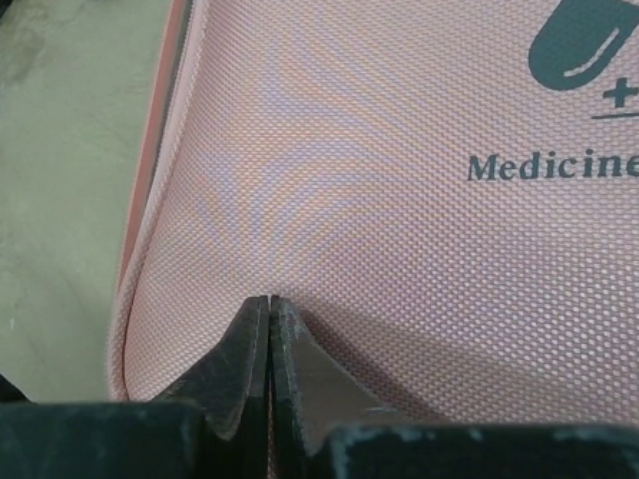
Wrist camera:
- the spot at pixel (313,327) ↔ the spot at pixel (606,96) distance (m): 0.081
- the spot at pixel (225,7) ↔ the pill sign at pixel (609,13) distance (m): 0.106
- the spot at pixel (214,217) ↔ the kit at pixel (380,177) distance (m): 0.052
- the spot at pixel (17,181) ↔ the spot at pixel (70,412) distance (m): 0.387
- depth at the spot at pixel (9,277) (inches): 13.7
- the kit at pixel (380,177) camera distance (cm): 14.0
